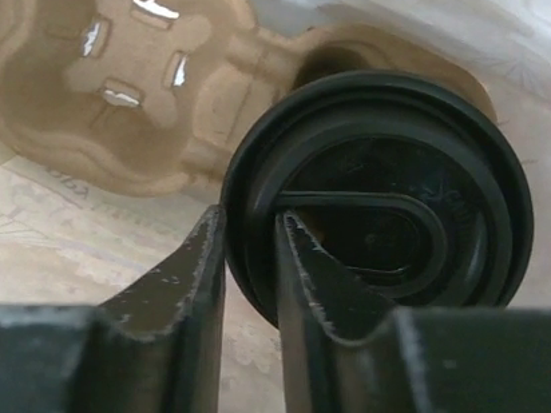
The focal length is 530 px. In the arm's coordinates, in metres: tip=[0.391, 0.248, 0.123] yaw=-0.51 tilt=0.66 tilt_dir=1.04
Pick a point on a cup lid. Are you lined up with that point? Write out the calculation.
Cup lid: pixel (399, 186)
Going straight down, the gripper lands at: (250, 219)
Offset right in the picture: about 0.039 m
Offset up in the picture: about 0.012 m
Picture right, in the arm's axes = (cos(yaw), sin(yaw)) = (cos(-0.51), sin(-0.51)) = (0.873, -0.488)
Picture up, in the arm's axes = (-sin(yaw), cos(yaw)) = (0.488, 0.873)
Move = offset right * picture right + offset up * picture up = 0.039 * (0.873, -0.488) + 0.012 * (0.488, 0.873) = (0.040, -0.009) m
New position = tip + move = (0.391, 0.248) + (0.040, -0.009) = (0.431, 0.239) m
Length of the move = sqrt(0.040^2 + (-0.009)^2) = 0.041 m
Lined up (within 0.02 m)? 0.041 >= 0.02, so no
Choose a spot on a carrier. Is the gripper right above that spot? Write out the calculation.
Carrier: pixel (91, 52)
Going straight down, the gripper lands at: (250, 219)
Offset right in the picture: about -0.060 m
Offset up in the picture: about 0.046 m
Picture right, in the arm's axes = (cos(yaw), sin(yaw)) = (cos(-0.51), sin(-0.51)) = (0.873, -0.488)
Picture up, in the arm's axes = (-sin(yaw), cos(yaw)) = (0.488, 0.873)
Move = offset right * picture right + offset up * picture up = -0.060 * (0.873, -0.488) + 0.046 * (0.488, 0.873) = (-0.030, 0.069) m
New position = tip + move = (0.391, 0.248) + (-0.030, 0.069) = (0.361, 0.317) m
Length of the move = sqrt((-0.030)^2 + 0.069^2) = 0.075 m
Lined up (within 0.02 m)? 0.075 >= 0.02, so no
